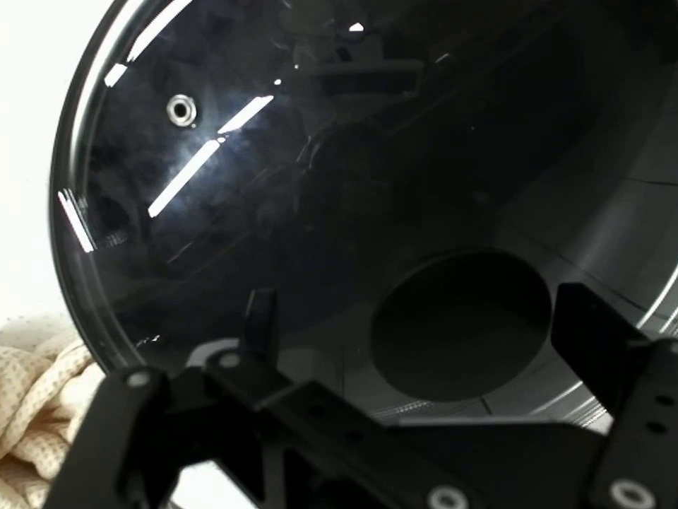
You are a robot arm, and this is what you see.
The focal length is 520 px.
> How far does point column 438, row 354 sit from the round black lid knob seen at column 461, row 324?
1.3 cm
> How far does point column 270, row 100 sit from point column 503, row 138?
11.4 cm
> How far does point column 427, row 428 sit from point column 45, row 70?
21.8 cm
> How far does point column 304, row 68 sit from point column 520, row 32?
9.6 cm
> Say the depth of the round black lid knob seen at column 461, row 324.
16.0 cm
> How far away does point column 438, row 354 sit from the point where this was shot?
16.4 cm
